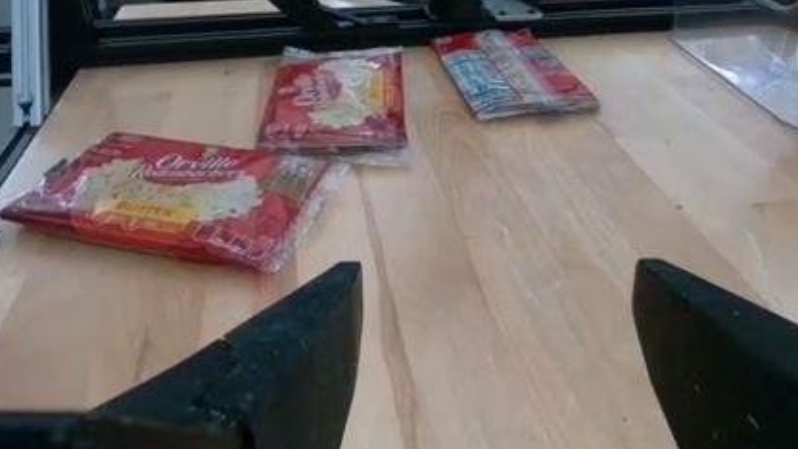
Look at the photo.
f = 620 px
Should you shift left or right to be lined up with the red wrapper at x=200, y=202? left
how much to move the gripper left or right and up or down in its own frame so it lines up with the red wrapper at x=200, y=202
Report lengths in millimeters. left 145 mm, then down 81 mm
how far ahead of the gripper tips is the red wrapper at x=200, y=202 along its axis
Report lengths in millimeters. ~228 mm
